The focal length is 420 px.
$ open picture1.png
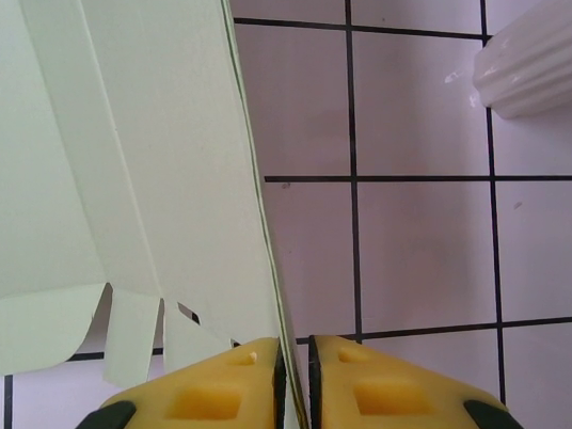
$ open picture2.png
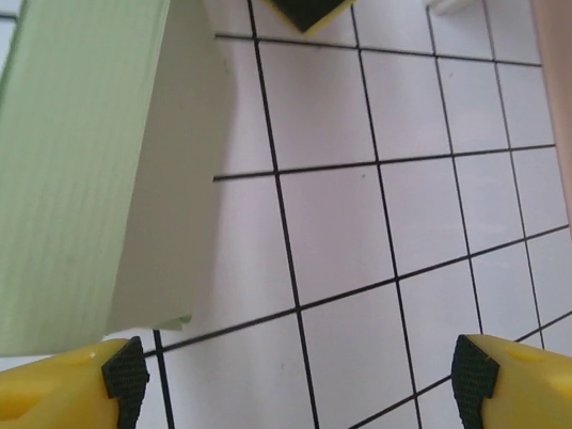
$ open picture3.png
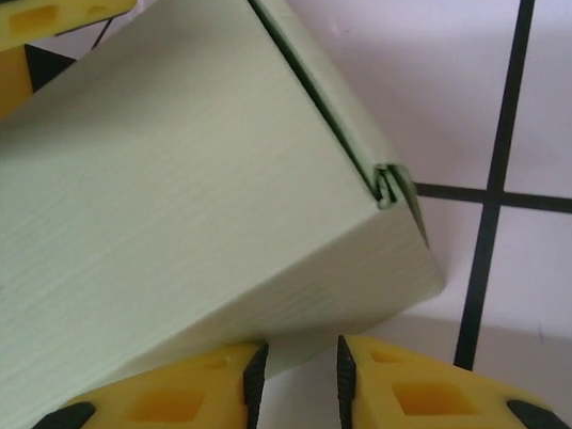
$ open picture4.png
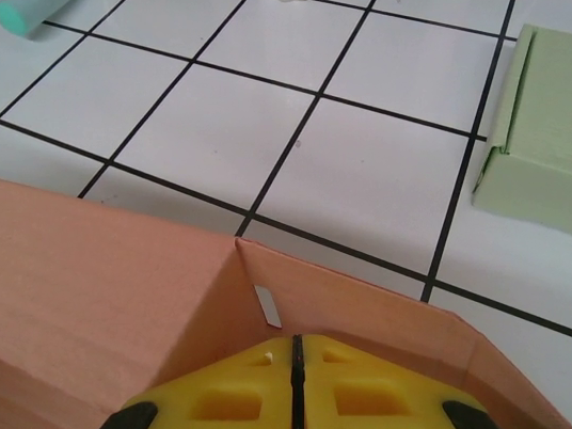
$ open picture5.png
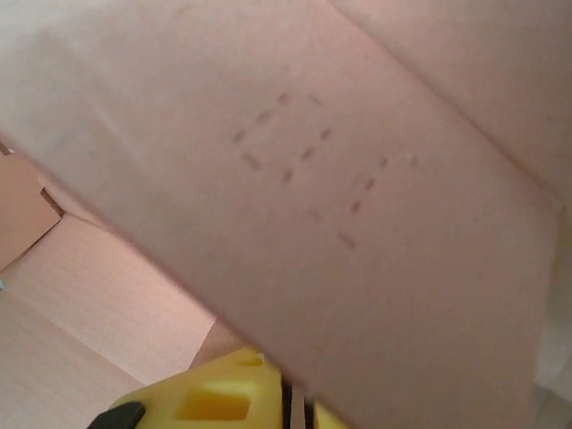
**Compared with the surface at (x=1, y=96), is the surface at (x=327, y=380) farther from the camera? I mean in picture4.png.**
No

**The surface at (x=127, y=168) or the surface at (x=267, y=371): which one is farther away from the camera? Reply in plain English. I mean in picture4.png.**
As for the surface at (x=127, y=168) and the surface at (x=267, y=371), the farther away is the surface at (x=127, y=168).

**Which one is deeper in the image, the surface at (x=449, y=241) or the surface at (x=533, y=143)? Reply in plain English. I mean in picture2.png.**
Comparing the surface at (x=449, y=241) and the surface at (x=533, y=143), the more distant object is the surface at (x=533, y=143).

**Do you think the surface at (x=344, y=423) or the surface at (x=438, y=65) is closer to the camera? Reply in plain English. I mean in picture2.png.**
In the comparison between the surface at (x=344, y=423) and the surface at (x=438, y=65), the closer to the camera is the surface at (x=344, y=423).

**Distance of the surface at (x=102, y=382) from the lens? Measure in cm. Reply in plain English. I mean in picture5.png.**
Relative to the camera, the surface at (x=102, y=382) sits at a depth of 14.4 centimetres.

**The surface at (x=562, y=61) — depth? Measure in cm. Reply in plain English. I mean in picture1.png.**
Seen from the camera, the surface at (x=562, y=61) lies at a depth of 21.6 centimetres.

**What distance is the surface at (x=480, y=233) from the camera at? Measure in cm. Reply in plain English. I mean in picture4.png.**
From the look of it, the surface at (x=480, y=233) is 21.7 centimetres from the camera.

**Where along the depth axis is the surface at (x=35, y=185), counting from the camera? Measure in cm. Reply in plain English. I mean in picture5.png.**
Measured from the camera, the surface at (x=35, y=185) is 16.8 centimetres away.

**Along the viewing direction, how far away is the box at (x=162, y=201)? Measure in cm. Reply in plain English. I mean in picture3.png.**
The scene depth at the box at (x=162, y=201) is 8.9 centimetres.

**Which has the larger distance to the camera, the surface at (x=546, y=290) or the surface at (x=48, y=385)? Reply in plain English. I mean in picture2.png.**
Between the surface at (x=546, y=290) and the surface at (x=48, y=385), the object deeper in the scene is the surface at (x=546, y=290).

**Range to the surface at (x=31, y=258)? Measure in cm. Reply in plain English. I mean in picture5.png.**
Looking through the camera, the surface at (x=31, y=258) is about 17.5 centimetres away.

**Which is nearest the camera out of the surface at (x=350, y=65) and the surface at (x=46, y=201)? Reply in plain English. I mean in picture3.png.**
Weighing the surface at (x=350, y=65) against the surface at (x=46, y=201) for camera distance, the nearer is the surface at (x=46, y=201).

